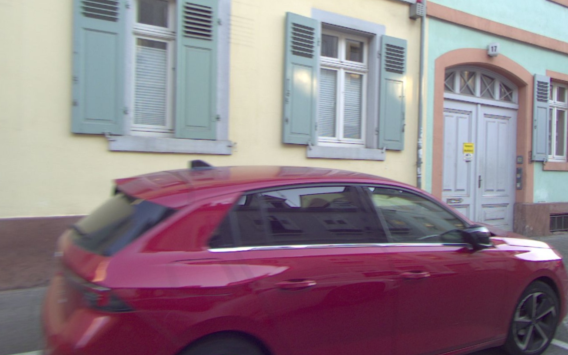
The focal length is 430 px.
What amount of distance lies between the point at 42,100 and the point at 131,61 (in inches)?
44.8

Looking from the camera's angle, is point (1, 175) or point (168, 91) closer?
point (1, 175)

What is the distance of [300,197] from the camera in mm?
2719

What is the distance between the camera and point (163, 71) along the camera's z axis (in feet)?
18.0

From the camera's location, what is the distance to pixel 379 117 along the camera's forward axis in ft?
22.4

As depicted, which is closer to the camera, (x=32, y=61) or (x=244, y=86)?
(x=32, y=61)

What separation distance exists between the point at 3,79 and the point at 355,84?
4.79 metres

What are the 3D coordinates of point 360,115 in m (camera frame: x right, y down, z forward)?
(1.27, -0.99, 6.99)

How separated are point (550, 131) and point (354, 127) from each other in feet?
18.1

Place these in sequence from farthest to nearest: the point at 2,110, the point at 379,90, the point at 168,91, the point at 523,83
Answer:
1. the point at 523,83
2. the point at 379,90
3. the point at 168,91
4. the point at 2,110

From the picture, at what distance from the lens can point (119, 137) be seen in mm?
5100

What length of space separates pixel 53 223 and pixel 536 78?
9175mm

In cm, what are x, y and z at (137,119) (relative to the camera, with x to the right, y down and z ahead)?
(-183, -71, 548)

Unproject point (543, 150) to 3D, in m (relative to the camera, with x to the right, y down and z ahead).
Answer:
(5.67, -0.55, 8.97)

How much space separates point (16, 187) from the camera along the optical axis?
15.4 feet

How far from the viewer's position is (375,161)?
686 cm

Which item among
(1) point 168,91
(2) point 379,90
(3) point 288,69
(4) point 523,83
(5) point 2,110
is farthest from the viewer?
(4) point 523,83

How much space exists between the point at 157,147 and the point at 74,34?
147cm

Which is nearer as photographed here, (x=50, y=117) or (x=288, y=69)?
(x=50, y=117)

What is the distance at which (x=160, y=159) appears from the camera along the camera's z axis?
5.35 m

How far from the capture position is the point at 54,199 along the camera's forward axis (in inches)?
191

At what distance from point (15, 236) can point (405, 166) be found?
5541 millimetres

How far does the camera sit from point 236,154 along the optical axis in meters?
5.82
